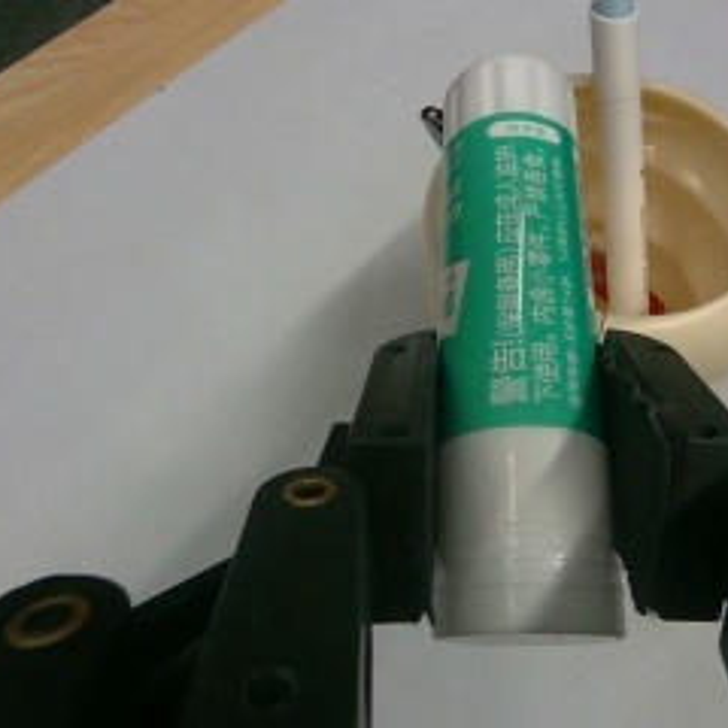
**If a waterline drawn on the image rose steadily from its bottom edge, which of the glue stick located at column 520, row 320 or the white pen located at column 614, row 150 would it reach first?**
the glue stick

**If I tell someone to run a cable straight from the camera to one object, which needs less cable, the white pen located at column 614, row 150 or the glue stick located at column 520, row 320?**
the glue stick

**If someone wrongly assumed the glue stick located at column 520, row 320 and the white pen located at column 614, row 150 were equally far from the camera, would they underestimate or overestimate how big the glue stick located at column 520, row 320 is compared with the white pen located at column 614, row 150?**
overestimate

